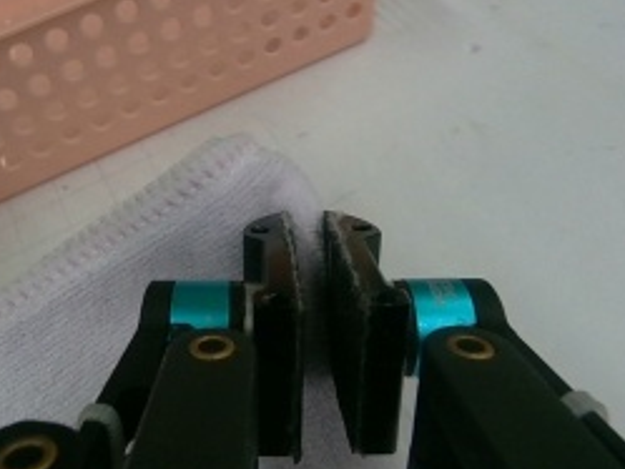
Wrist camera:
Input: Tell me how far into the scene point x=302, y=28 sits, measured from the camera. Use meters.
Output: 0.265 meters
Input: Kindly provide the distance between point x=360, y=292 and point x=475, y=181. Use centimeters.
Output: 17.1 centimeters
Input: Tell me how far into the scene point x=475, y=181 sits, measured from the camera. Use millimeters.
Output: 240 millimeters
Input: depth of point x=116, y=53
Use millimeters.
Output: 222 millimeters
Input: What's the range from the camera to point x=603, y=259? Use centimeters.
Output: 21.5 centimeters
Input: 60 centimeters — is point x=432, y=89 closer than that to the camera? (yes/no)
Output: Yes
